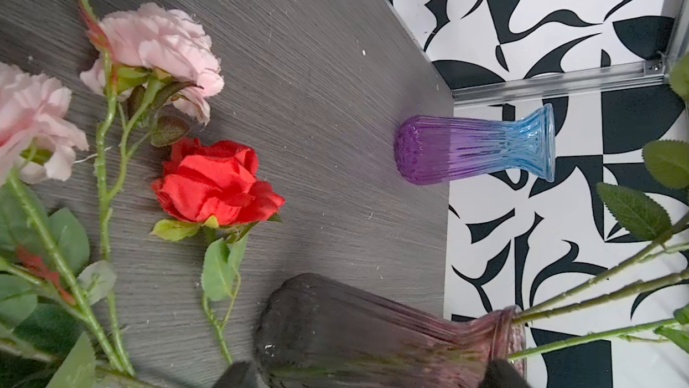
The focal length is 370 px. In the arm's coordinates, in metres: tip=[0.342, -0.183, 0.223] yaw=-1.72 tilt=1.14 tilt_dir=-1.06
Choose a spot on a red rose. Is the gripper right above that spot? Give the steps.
Red rose: at (210, 184)
Where the gripper would land: (29, 303)
Offset right in the image ≈ 0.070 m
Offset up in the image ≈ 0.060 m
Image right, in the arm's axes = (cos(yaw), sin(yaw)) = (cos(-1.72), sin(-1.72)) = (-0.149, -0.989)
Image up, in the arm's axes = (-sin(yaw), cos(yaw)) = (0.989, -0.149)
Move = offset right × image right + offset up × image up = 0.070 × (-0.149, -0.989) + 0.060 × (0.989, -0.149) = (0.049, -0.078) m
Goal = tip + move = (0.342, -0.183) + (0.049, -0.078) = (0.391, -0.261) m
Length of the move = √(0.049² + (-0.078)²) = 0.092 m
Lined up (within 0.02 m)? 0.092 ≥ 0.02, so no
